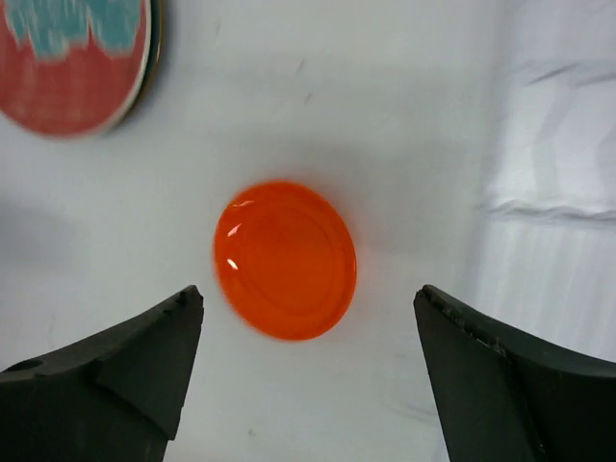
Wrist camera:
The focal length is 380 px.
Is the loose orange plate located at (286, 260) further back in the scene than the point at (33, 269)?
no
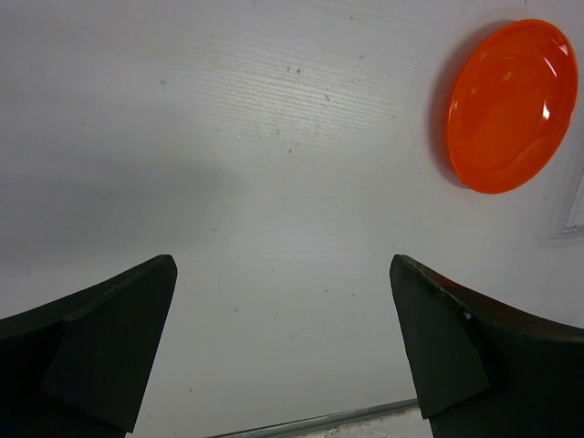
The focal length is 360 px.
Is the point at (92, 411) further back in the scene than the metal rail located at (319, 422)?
no
